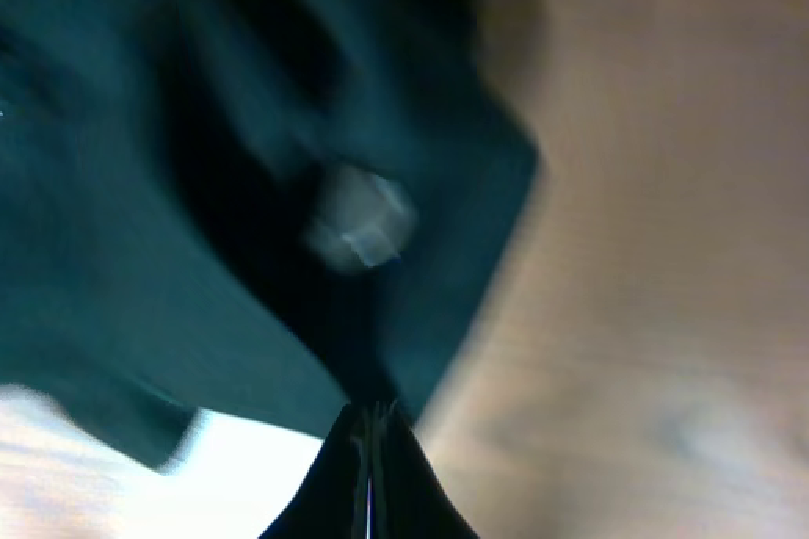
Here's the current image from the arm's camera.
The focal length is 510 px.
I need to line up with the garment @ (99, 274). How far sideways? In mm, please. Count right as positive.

-116

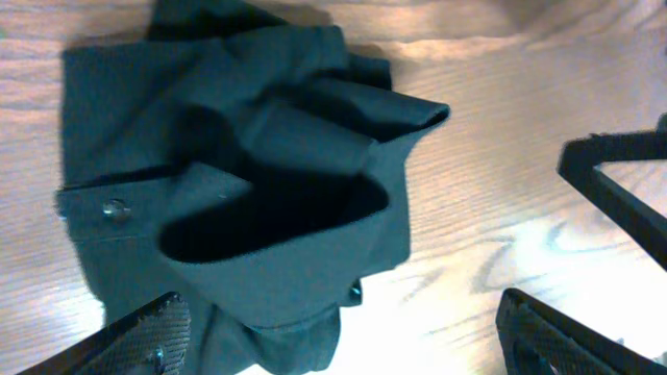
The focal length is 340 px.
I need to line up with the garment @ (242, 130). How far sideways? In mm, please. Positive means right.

-48

